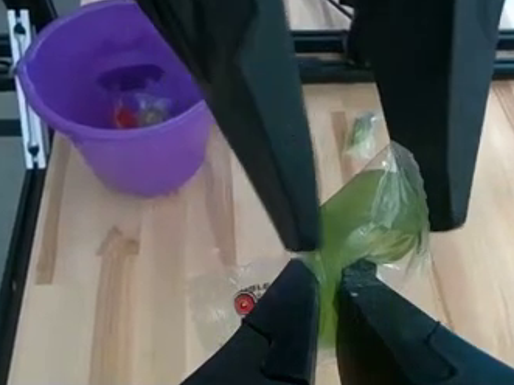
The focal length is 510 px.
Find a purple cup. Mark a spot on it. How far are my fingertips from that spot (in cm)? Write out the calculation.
Where the fingertips would meet: pixel (335, 289), depth ≈ 10.9 cm
Purple cup: pixel (98, 62), depth ≈ 48.2 cm
Ahead = object depth − fingertip depth = 48.2 − 10.9 = 37.3 cm
Right of the fingertips ≈ -19.0 cm
Down from the fingertips ≈ -15.2 cm
Total distance = √(ahead² + right² + down²) = √(37.3² + (-19.0)² + (-15.2)²) = 44.5 cm
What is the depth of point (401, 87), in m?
0.114
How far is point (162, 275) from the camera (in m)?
0.457
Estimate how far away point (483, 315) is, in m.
0.457
